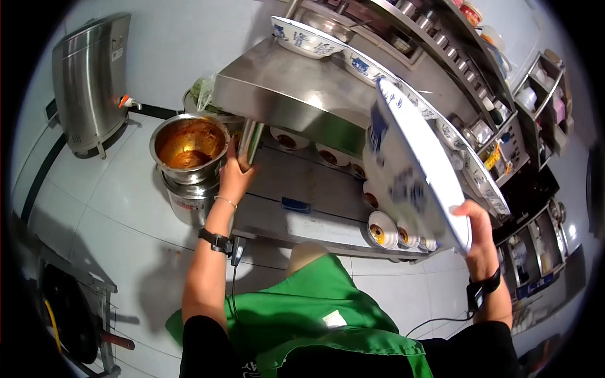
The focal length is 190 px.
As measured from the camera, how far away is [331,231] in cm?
90.4

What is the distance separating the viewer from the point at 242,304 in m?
0.408

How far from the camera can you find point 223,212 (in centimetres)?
38.6

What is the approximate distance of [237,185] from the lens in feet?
1.359

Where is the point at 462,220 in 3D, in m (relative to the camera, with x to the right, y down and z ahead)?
(0.249, 0.049, 0.233)

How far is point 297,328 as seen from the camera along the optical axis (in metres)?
0.401

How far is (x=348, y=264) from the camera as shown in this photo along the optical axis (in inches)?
41.83

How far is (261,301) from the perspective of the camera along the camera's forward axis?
41.7cm

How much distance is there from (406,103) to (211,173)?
61.6 cm

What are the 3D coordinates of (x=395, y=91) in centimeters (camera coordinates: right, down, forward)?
(13.8, -15.3, 25.1)

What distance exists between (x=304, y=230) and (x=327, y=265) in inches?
13.37

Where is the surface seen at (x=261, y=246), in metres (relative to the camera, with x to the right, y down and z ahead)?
(-0.223, 0.281, 0.919)

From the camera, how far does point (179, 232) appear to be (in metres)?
0.746

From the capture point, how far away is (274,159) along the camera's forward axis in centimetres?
98.5

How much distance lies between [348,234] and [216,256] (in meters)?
0.716

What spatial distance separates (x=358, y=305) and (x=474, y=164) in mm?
598
